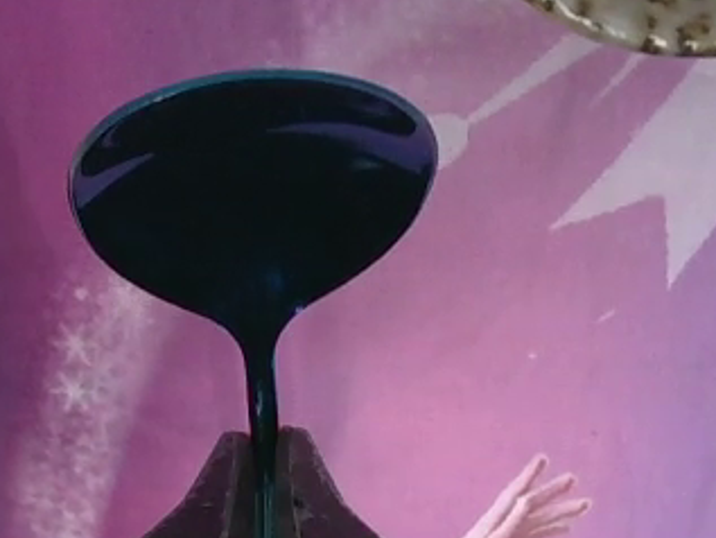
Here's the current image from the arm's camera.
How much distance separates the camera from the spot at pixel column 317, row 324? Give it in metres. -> 0.162
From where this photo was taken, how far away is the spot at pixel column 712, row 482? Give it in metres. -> 0.187
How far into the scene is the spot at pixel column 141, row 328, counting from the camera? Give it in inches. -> 6.3
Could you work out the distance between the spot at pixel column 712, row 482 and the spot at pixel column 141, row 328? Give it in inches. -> 4.8
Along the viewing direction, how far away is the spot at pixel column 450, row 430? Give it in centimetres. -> 17.6
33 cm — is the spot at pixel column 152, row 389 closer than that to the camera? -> yep
